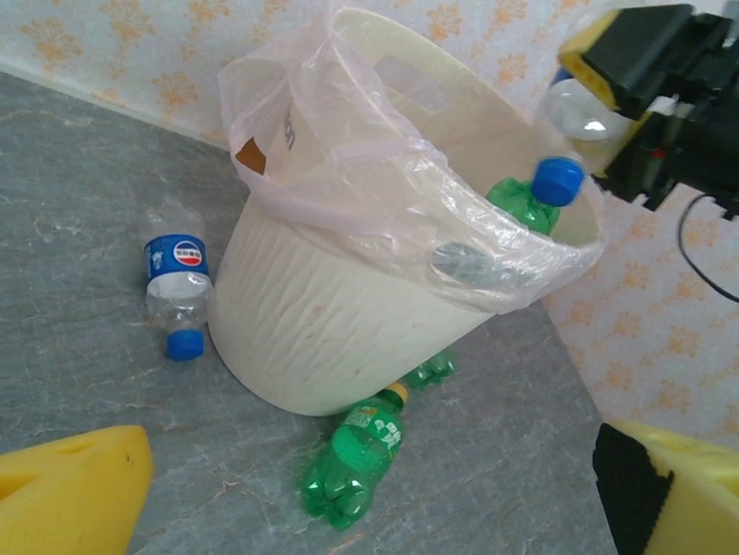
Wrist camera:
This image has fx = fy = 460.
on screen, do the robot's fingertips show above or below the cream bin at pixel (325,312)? Below.
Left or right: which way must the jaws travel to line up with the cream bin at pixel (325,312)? Left.
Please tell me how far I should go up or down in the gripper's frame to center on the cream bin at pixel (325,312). Down: 96 mm.
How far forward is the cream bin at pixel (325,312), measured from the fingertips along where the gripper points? Around 221 mm.
